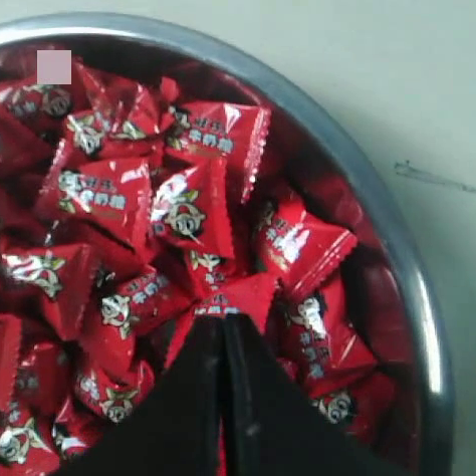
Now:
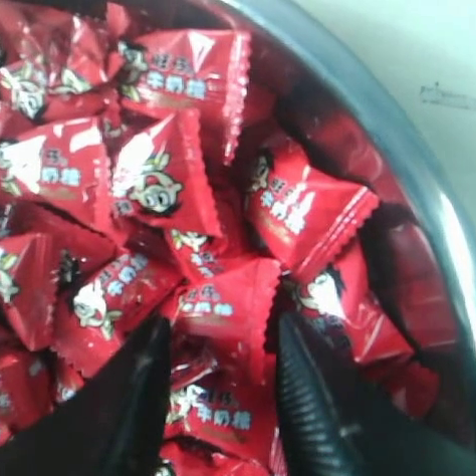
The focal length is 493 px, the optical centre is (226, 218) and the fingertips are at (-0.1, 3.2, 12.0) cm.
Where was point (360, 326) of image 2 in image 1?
[337, 341]
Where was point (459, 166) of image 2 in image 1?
[419, 225]
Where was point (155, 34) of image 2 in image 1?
[198, 103]
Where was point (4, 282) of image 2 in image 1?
[52, 280]
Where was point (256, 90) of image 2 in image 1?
[271, 151]
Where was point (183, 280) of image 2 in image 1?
[194, 298]
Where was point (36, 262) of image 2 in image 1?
[79, 267]
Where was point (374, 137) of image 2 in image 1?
[357, 193]
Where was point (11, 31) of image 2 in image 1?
[91, 90]
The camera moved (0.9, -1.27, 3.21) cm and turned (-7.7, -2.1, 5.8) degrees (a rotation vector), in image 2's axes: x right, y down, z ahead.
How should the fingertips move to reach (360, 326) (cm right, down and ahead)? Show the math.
Same point in image 1: (337, 341)
Lens distortion: small
Without the rotation = (337, 341) rotated by (7.7, 2.1, -5.8) degrees = (362, 261)
Parallax in y = 261 - 326 = -65 px
Pixels from centre = 261 - 218 = 43 px
Depth = (focal length * move down - pixels from centre * move ahead) / parallax = (493 * (-1.27) - 43 * 3.21) / (-65) = (-626.11 - 138.03) / (-65) = -764.14 / (-65) = 11.8 cm
Right of the camera = (x - centre x) * depth / focal length = (360 - 226) * 11.8 / 493 = 3.2 cm
Down from the camera = (y - centre y) * depth / focal length = (326 - 218) * 11.8 / 493 = 2.6 cm
From the fingertips = (right, down, depth) - fingertips = (3.2, 2.6, 11.8) - (-0.1, 3.2, 12.0) = (3.3, -0.6, -0.2) cm
Between the fingers? maybe
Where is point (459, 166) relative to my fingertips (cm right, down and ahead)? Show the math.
Same point in image 1: (419, 225)
Lens distortion: small
Without the rotation = (419, 225) rotated by (7.7, 2.1, -5.8) degrees = (438, 137)
Parallax in y = 137 - 166 = -29 px
Pixels from centre = 137 - 218 = -81 px
Depth = (focal length * move down - pixels from centre * move ahead) / parallax = (493 * (-1.27) - (-81) * 3.21) / (-29) = (-626.11 - (-260.01)) / (-29) = -366.1 / (-29) = 12.6 cm
Right of the camera = (x - centre x) * depth / focal length = (459 - 226) * 12.6 / 493 = 6.0 cm
Down from the camera = (y - centre y) * depth / focal length = (166 - 218) * 12.6 / 493 = -1.3 cm
From the fingertips = (right, down, depth) - fingertips = (6.0, -1.3, 12.6) - (-0.1, 3.2, 12.0) = (6.1, -4.5, 0.6) cm
Between the fingers? no
